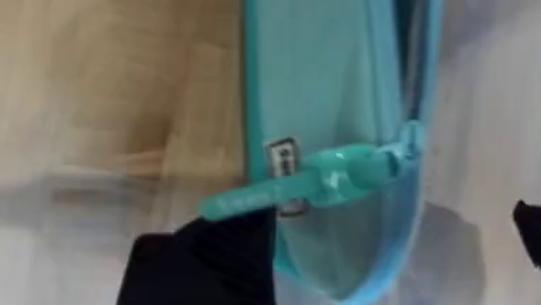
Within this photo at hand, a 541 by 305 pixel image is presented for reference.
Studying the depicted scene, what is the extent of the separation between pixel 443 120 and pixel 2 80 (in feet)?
0.743

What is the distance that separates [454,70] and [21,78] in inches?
8.93

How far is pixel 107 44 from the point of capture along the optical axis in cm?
25.4

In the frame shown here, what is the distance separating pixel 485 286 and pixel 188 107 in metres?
0.189

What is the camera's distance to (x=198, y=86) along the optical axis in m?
0.261

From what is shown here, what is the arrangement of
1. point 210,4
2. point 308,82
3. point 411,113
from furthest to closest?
point 210,4, point 308,82, point 411,113

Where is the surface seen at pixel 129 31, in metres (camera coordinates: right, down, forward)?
(-0.069, -0.059, 0.258)

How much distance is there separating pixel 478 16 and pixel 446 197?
0.109 metres

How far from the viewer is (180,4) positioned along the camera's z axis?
10.44 inches

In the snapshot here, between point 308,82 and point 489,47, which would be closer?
point 308,82

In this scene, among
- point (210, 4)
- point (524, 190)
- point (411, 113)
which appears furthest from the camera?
point (524, 190)

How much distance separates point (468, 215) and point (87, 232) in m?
0.201

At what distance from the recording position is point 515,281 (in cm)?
28.3

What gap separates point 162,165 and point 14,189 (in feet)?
0.219

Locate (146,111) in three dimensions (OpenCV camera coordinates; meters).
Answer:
(-0.060, -0.020, 0.253)

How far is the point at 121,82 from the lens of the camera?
253 millimetres

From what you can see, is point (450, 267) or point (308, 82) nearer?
point (308, 82)

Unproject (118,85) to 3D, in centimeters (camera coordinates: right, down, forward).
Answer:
(-7.4, -3.2, 25.3)

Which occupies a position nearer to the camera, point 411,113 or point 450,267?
point 411,113

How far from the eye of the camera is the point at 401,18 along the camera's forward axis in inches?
7.45

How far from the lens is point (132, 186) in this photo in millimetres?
247

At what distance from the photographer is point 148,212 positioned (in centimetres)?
24.6

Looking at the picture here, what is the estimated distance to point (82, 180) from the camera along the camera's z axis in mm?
242
